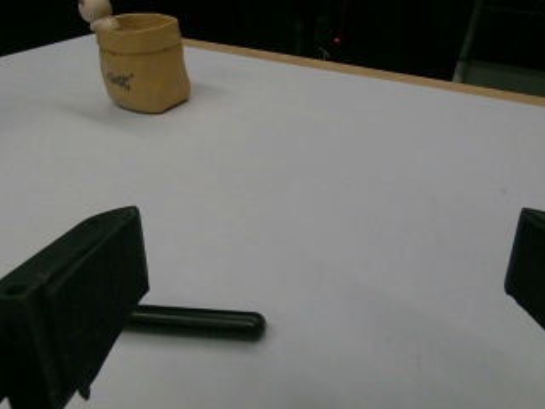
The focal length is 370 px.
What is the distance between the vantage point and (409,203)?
238 millimetres

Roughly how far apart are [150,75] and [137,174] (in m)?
0.117

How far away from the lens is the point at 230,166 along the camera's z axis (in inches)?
11.27

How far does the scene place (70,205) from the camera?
0.836 ft

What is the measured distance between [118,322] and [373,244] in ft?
0.523

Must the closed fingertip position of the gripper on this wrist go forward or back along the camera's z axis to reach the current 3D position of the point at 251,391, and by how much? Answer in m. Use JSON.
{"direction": "forward", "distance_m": 0.035}

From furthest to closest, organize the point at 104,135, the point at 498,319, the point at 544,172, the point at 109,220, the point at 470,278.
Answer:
the point at 104,135
the point at 544,172
the point at 470,278
the point at 498,319
the point at 109,220

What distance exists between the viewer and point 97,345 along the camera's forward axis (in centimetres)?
7.0

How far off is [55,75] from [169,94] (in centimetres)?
20.6

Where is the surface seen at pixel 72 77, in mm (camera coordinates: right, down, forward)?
(-245, -156, 466)

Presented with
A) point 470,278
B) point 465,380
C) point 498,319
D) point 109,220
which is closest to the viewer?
point 109,220

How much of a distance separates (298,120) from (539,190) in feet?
0.661

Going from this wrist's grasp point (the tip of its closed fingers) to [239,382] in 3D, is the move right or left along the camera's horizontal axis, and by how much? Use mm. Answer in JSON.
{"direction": "left", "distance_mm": 28}

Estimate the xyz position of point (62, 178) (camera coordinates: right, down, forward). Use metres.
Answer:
(-0.156, -0.020, 0.283)

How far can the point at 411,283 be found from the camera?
18.5 cm

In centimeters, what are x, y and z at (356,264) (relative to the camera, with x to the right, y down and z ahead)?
(4.6, 3.3, 19.8)

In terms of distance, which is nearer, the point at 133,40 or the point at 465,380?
the point at 465,380

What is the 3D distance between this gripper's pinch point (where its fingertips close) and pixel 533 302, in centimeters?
5.7

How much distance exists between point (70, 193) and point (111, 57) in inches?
5.87

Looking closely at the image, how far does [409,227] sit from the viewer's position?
0.722ft

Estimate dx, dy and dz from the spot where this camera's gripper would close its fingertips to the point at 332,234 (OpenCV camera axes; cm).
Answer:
(2.1, 1.1, 10.6)

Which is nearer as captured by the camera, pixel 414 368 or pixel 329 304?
pixel 414 368

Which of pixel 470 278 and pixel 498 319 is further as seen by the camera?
pixel 470 278

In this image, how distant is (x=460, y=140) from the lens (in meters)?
0.305

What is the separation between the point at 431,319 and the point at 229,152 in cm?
19.8

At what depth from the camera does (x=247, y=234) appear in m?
0.222

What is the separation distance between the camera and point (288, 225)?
0.227 m
